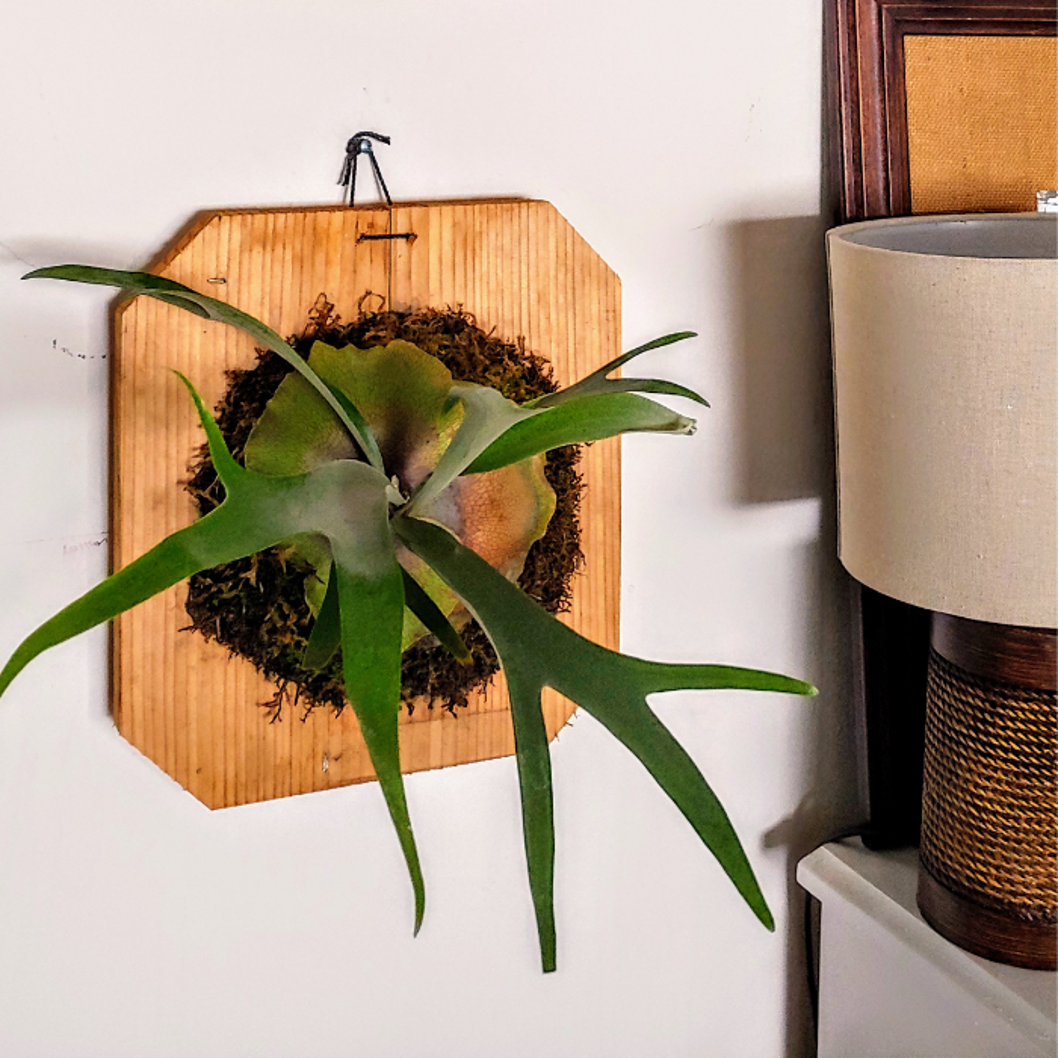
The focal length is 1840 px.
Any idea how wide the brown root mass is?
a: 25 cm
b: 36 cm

a

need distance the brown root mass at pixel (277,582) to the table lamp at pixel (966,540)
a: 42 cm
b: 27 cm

a

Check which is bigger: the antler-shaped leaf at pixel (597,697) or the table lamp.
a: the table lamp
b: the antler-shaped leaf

a

